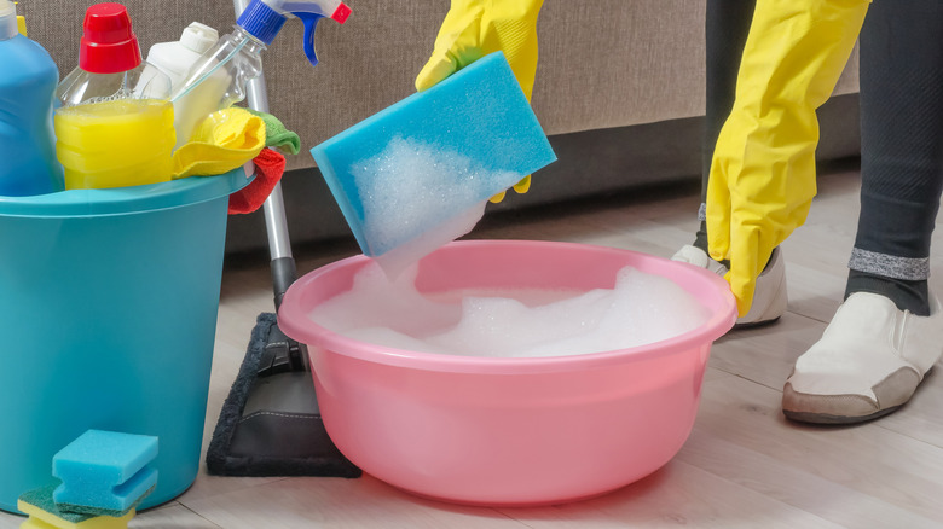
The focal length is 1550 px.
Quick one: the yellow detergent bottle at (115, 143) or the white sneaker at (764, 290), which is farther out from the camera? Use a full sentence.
Comparing the yellow detergent bottle at (115, 143) and the white sneaker at (764, 290), the more distant object is the white sneaker.
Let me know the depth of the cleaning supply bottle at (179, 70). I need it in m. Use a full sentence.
The cleaning supply bottle at (179, 70) appears at a camera distance of 1.3m.
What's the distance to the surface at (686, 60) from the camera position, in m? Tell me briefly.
From the lens, the surface at (686, 60) is about 2.1m away.
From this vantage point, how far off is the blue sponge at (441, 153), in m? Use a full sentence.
From where the picture was taken, the blue sponge at (441, 153) is about 1.3m away.
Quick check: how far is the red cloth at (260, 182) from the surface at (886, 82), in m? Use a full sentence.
Measured in 3D, the distance from the red cloth at (260, 182) to the surface at (886, 82) is 0.6m.
